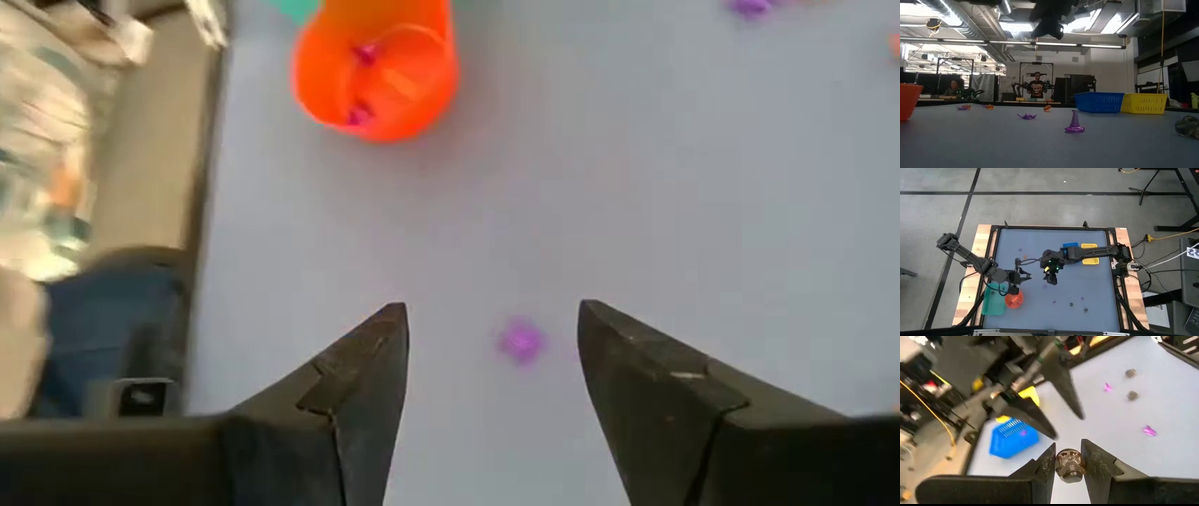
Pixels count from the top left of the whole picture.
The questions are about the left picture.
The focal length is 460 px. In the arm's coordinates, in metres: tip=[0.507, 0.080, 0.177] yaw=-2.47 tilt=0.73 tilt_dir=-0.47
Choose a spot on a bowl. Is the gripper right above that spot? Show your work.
Bowl: at (376, 64)
Going straight down, the gripper lands at: (570, 364)
Gap right in the picture ~ -0.125 m
Gap up in the picture ~ 0.225 m
Picture right, in the arm's axes = (cos(yaw), sin(yaw)) = (cos(-2.47), sin(-2.47)) = (-0.783, -0.622)
Picture up, in the arm's axes = (-sin(yaw), cos(yaw)) = (0.622, -0.783)
Move = gap right * picture right + gap up * picture up = -0.125 * (-0.783, -0.622) + 0.225 * (0.622, -0.783) = (0.238, -0.098) m
New position = tip + move = (0.507, 0.080) + (0.238, -0.098) = (0.745, -0.018) m
Distance to move = sqrt(0.238**2 + (-0.098)**2) = 0.257 m
Lined up (within 0.02 m)? 0.257 >= 0.02, so no
